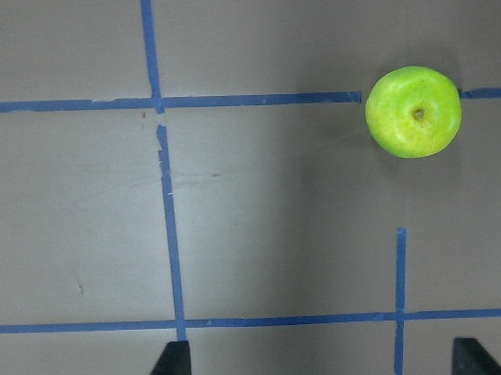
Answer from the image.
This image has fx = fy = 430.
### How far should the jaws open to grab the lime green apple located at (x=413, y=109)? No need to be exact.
8 cm

